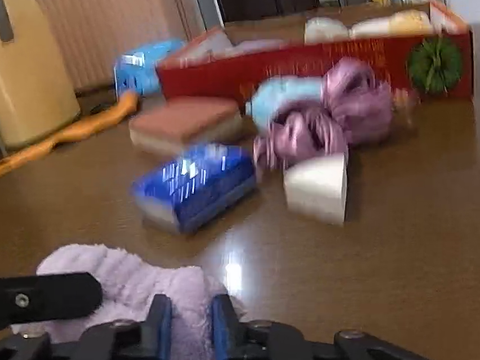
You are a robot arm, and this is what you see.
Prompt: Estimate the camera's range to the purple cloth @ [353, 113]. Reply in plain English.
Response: I'd say 28.7 centimeters.

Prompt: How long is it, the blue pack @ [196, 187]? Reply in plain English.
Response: around 8.2 centimeters

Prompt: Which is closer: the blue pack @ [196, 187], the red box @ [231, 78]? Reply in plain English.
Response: The blue pack is closer to the camera.

